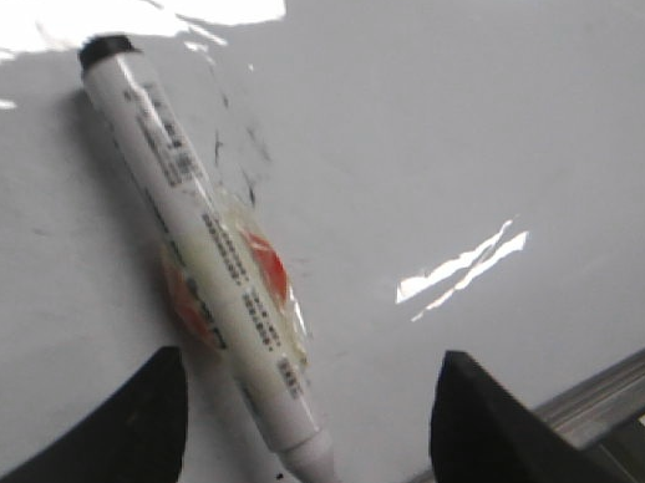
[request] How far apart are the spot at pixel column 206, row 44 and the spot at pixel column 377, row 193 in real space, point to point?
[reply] 6.9 cm
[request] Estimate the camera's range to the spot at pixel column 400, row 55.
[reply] 20.8 cm
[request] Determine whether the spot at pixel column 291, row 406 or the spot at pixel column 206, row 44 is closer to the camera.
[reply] the spot at pixel column 291, row 406
